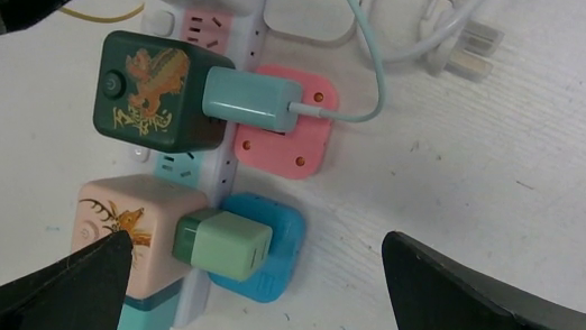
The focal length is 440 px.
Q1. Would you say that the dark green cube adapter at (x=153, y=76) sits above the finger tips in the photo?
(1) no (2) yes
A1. 2

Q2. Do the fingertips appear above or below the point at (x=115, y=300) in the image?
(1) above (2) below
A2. 1

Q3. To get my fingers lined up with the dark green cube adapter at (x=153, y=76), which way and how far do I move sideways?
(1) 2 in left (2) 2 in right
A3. 1

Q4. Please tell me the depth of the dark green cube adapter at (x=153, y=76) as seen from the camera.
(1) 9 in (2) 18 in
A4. 1

